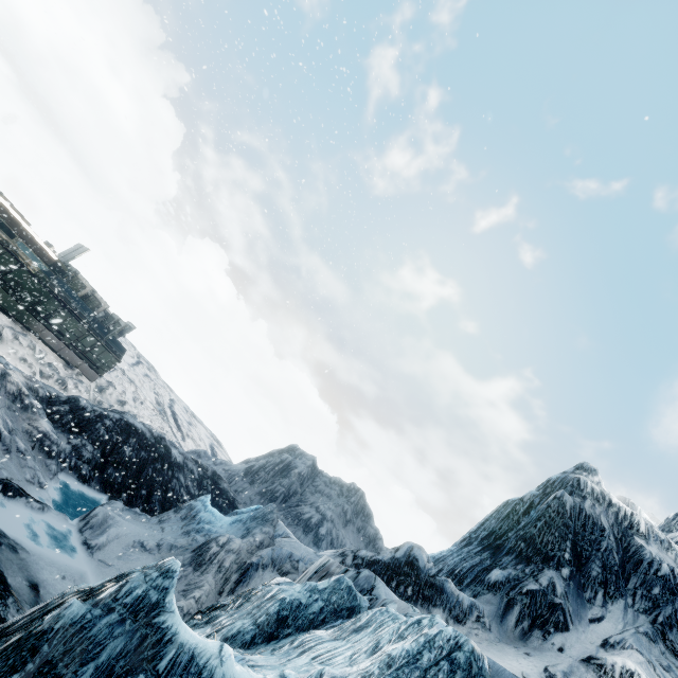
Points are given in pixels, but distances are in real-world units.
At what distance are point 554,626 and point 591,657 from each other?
145 cm

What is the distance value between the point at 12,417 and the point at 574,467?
29.2 metres

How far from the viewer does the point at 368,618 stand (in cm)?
523

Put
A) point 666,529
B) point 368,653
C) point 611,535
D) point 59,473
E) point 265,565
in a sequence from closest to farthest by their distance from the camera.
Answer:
1. point 368,653
2. point 265,565
3. point 59,473
4. point 611,535
5. point 666,529

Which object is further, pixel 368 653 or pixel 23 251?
pixel 23 251

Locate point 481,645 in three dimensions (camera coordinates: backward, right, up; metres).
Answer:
(-12.55, 5.27, -11.35)

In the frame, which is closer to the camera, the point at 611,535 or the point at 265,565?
the point at 265,565

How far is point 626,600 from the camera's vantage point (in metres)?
15.1

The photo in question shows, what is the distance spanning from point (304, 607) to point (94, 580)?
7.93 m

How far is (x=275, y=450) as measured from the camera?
43.0 metres

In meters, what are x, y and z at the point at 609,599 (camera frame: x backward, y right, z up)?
(-15.15, 12.10, -11.62)

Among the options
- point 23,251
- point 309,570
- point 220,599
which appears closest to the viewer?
point 309,570

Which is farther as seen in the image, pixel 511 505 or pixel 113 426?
pixel 511 505

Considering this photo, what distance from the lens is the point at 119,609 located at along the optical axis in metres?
3.57

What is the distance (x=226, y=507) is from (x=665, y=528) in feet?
109

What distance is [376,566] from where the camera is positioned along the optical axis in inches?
521

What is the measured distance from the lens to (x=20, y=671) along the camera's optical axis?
9.95 feet

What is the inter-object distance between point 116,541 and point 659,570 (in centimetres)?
2354

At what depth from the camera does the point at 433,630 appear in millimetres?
4281

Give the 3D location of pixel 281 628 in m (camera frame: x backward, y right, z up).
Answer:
(-5.68, -0.97, -4.85)

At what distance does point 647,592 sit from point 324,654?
19113mm

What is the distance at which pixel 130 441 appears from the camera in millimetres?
18188

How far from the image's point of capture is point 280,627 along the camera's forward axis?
5688mm
